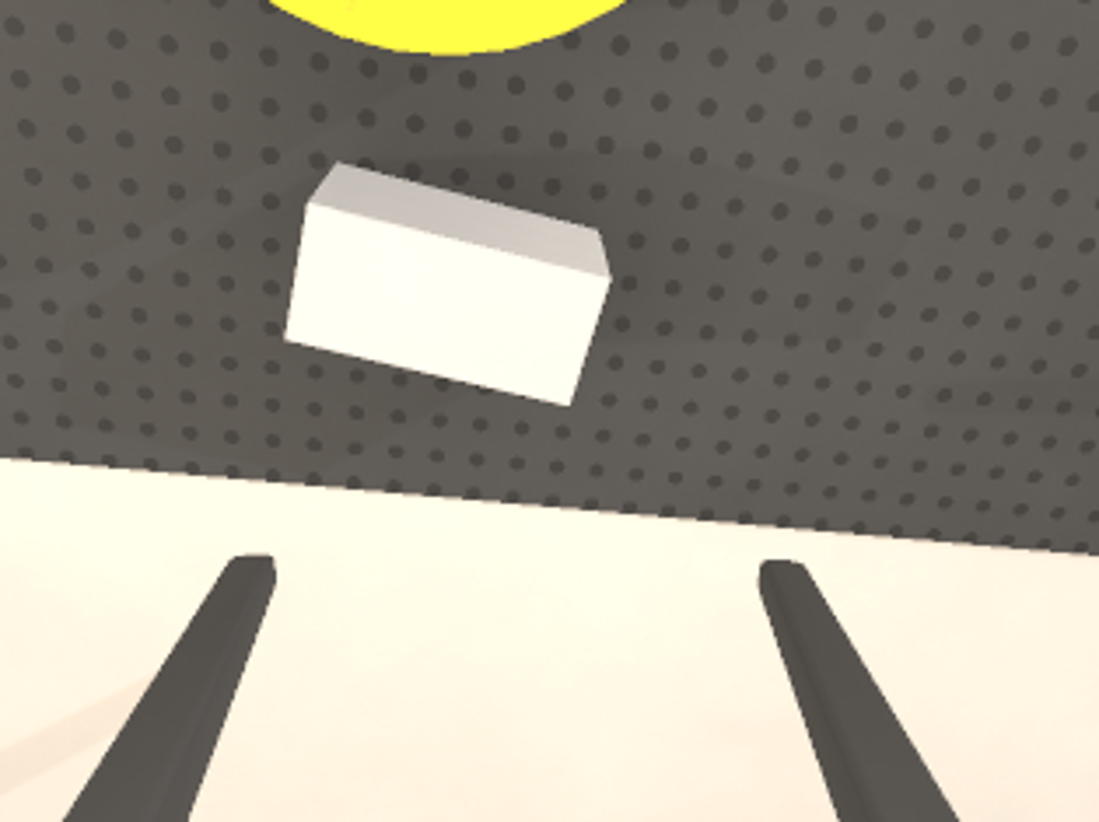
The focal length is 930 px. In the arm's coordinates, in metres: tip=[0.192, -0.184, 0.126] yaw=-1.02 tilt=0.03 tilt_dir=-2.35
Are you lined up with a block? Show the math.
Block: pixel (446, 285)
Where the gripper would land: (517, 400)
Offset right in the picture ~ -0.014 m
Offset up in the picture ~ 0.039 m
Picture right, in the arm's axes = (cos(yaw), sin(yaw)) = (cos(-1.02), sin(-1.02)) = (0.523, -0.852)
Picture up, in the arm's axes = (-sin(yaw), cos(yaw)) = (0.852, 0.523)
Move = offset right * picture right + offset up * picture up = -0.014 * (0.523, -0.852) + 0.039 * (0.852, 0.523) = (0.026, 0.032) m
New position = tip + move = (0.192, -0.184) + (0.026, 0.032) = (0.218, -0.152) m
Distance to move = sqrt(0.026**2 + 0.032**2) = 0.041 m
Lined up (within 0.02 m)? 0.041 >= 0.02, so no
